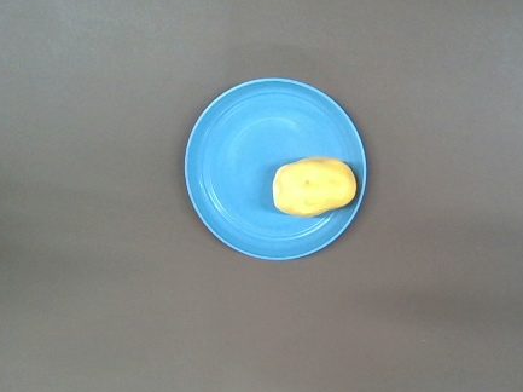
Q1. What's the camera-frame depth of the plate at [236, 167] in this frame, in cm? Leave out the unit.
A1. 53.3

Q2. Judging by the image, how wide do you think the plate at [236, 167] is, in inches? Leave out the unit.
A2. 8.0

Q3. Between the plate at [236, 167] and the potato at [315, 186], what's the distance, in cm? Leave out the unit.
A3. 10.3

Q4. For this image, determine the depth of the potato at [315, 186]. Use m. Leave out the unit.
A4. 0.495

